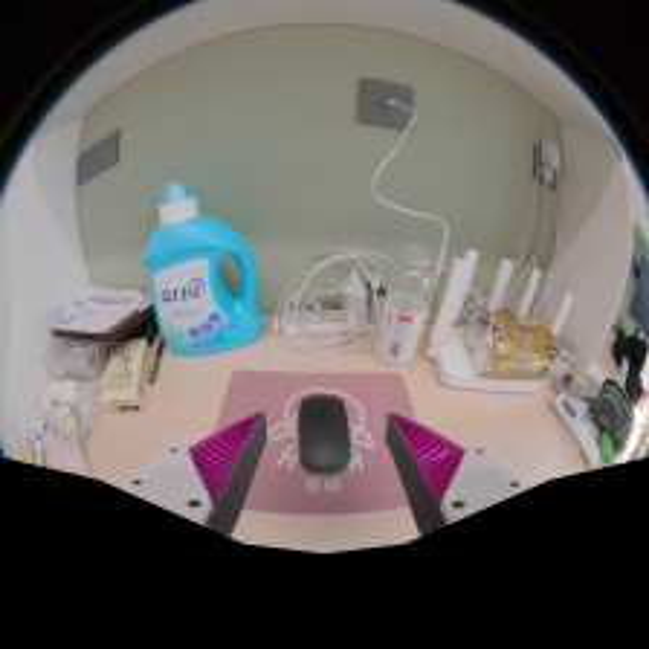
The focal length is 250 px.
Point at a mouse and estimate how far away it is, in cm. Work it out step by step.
Pixel: (323, 430)
Opposite edges: (299, 433), (349, 433)
Size in the image = 349 - 299 = 50 px
Physical size ~ 5.5 cm
Depth = focal length * physical size / size in the image = 250 * 5.5 / 50 = 27.5 cm
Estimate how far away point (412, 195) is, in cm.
37.1
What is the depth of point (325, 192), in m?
0.371
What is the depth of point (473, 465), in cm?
8.1
